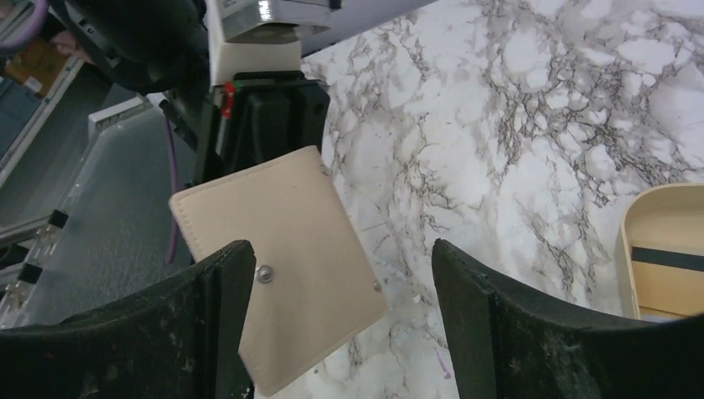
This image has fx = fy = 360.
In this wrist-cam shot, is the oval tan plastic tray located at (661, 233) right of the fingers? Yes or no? Yes.
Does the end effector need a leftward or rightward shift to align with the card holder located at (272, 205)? left
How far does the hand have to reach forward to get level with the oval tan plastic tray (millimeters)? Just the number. 78
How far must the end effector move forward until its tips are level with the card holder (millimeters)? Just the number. 32
